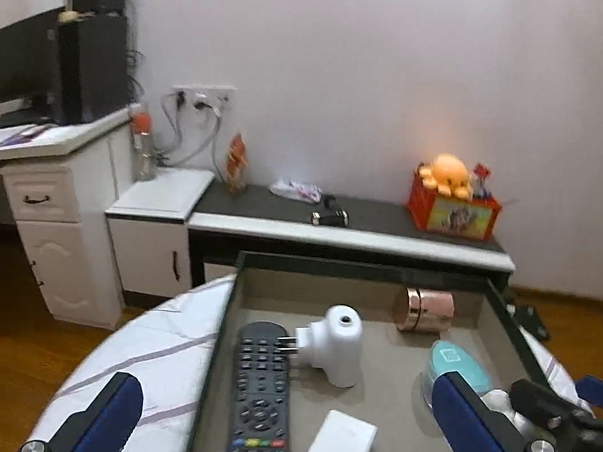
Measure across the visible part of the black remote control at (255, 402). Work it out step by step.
True size ≈ 4.3 cm
Opposite edges: (231, 402), (288, 402)
Size in the image = 288 − 231 = 57 px
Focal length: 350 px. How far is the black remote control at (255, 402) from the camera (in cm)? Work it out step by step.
Depth = focal length × true size / size in the image = 350 × 4.3 / 57 = 26.4 cm
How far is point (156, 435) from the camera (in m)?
0.24
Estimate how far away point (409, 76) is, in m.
1.09
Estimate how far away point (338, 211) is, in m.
1.19
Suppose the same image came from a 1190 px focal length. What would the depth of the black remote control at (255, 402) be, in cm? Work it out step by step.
Depth = focal length × true size / size in the image = 1190 × 4.3 / 57 = 89.8 cm
